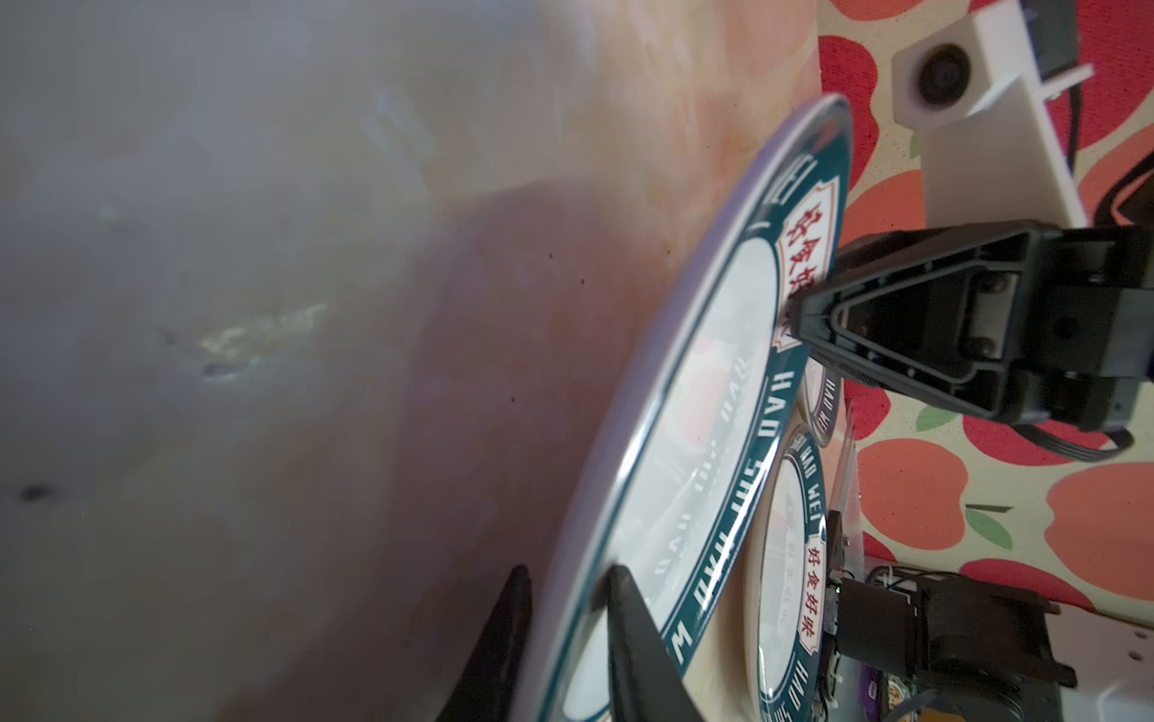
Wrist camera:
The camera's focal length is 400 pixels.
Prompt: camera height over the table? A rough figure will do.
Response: 8 centimetres

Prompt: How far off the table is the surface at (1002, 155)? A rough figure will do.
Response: 10 centimetres

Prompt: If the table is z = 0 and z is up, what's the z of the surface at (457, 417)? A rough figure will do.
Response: 0 centimetres

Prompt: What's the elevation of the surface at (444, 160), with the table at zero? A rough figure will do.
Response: 0 centimetres

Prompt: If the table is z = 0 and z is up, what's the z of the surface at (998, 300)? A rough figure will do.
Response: 10 centimetres

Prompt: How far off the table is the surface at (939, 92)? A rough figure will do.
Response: 8 centimetres

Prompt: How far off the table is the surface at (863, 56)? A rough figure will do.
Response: 3 centimetres

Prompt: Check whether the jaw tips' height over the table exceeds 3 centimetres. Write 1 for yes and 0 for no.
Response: 0

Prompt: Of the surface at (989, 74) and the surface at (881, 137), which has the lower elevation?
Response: the surface at (881, 137)

